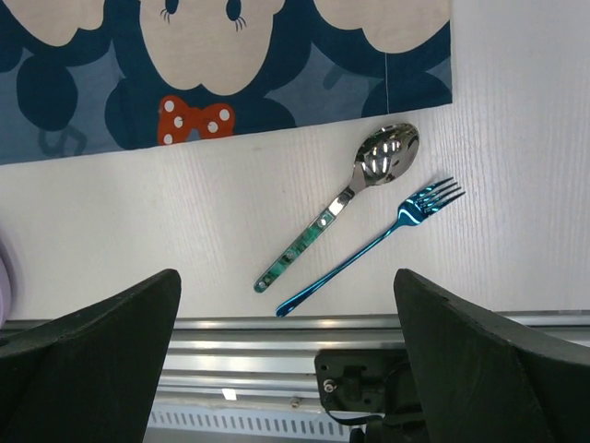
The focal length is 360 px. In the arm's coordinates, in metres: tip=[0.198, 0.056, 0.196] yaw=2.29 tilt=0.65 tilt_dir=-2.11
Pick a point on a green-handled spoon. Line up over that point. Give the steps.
Green-handled spoon: at (385, 154)
Spot straight below the gripper: (335, 195)
Error right in the picture: about 0.041 m
Error up in the picture: about 0.039 m
Picture right, in the arm's axes = (cos(yaw), sin(yaw)) = (cos(2.29), sin(2.29)) = (-0.659, 0.752)
Picture up, in the arm's axes = (-sin(yaw), cos(yaw)) = (-0.752, -0.659)
Move = error right * picture right + error up * picture up = 0.041 * (-0.659, 0.752) + 0.039 * (-0.752, -0.659) = (-0.056, 0.005) m
New position = tip + move = (0.198, 0.056) + (-0.056, 0.005) = (0.142, 0.061) m
Length of the move = sqrt((-0.056)^2 + 0.005^2) = 0.056 m
Lined up before the move (within 0.02 m)? 0.056 >= 0.02, so no
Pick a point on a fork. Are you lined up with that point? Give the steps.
Fork: at (429, 200)
Spot straight below the gripper: (335, 195)
Error right in the picture: about 0.079 m
Error up in the picture: about 0.000 m
Picture right, in the arm's axes = (cos(yaw), sin(yaw)) = (cos(2.29), sin(2.29)) = (-0.659, 0.752)
Picture up, in the arm's axes = (-sin(yaw), cos(yaw)) = (-0.752, -0.659)
Move = error right * picture right + error up * picture up = 0.079 * (-0.659, 0.752) + 0.000 * (-0.752, -0.659) = (-0.052, 0.059) m
New position = tip + move = (0.198, 0.056) + (-0.052, 0.059) = (0.146, 0.115) m
Length of the move = sqrt((-0.052)^2 + 0.059^2) = 0.079 m
Lined up (within 0.02 m)? 0.079 >= 0.02, so no
